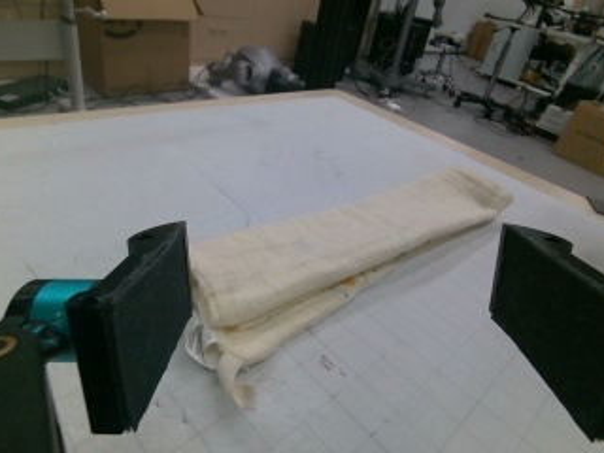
1. From the camera's point of view, is the spot at pixel x=427, y=31 or the spot at pixel x=40, y=355 farther away?
the spot at pixel x=427, y=31
2. The cloth seen at x=327, y=259 — depth? No need to be exact.
25cm
3. camera to the spot at pixel x=587, y=129 distance pls
No need to be exact.
264cm
